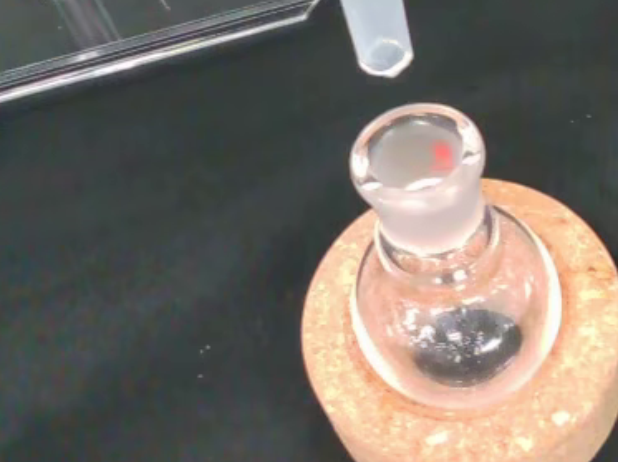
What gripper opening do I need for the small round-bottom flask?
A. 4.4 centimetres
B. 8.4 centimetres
A

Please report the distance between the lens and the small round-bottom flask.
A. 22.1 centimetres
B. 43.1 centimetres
A

